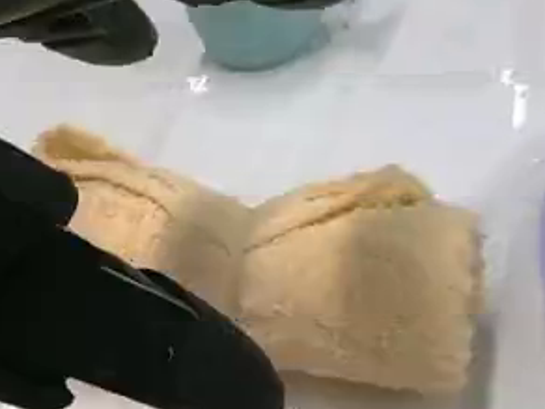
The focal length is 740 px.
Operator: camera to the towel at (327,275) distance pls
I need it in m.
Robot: ~0.234 m.
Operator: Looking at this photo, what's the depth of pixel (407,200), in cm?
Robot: ~24.4 cm.
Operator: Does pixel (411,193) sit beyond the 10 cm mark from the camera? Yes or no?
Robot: Yes.
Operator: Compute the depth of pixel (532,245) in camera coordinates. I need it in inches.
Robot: ~11.3 in.
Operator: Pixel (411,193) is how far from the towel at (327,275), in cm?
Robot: ~3.9 cm.
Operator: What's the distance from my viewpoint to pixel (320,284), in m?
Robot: ~0.234 m.
